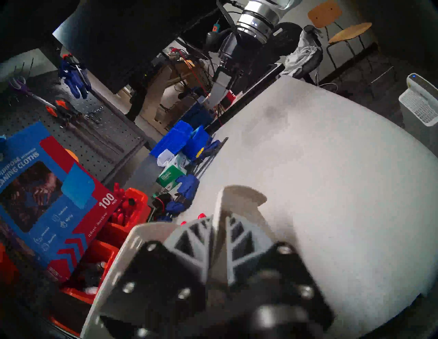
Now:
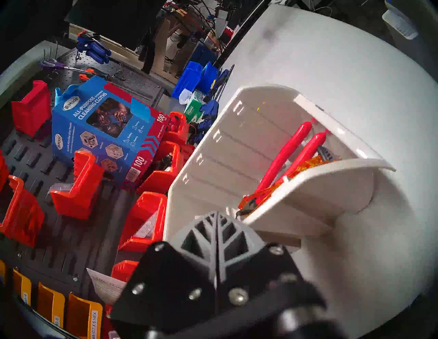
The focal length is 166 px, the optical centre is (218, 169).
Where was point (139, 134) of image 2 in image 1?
[60, 230]
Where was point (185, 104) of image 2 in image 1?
[163, 167]
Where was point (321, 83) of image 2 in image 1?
[365, 255]
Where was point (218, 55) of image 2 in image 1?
[214, 118]
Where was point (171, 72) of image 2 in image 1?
[162, 122]
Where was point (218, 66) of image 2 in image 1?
[210, 132]
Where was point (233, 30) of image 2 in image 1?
[235, 95]
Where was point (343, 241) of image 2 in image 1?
out of view
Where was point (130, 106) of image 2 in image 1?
[64, 179]
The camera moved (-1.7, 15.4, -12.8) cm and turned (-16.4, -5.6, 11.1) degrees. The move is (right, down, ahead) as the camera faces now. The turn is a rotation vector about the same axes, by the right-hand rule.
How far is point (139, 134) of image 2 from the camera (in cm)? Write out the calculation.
Match in image 1: (60, 230)
Lens distortion: too large to triangulate
Depth ≈ 38.3 cm
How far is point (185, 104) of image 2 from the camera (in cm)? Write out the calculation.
Match in image 1: (163, 167)
Lens distortion: small
Without the rotation = (163, 167) rotated by (16.4, 5.6, -11.1) degrees = (175, 128)
Disparity in y = 128 − 104 = 24 px
Pixels from centre = 128 − 169 = -41 px
Depth = (focal length × move down − pixels from centre × move ahead) / disparity = (166 × 15.4 − (-41) × (-12.8)) / 24 = (2556.4 − 524.8) / 24 = 2031.6 / 24 = 84.6 cm
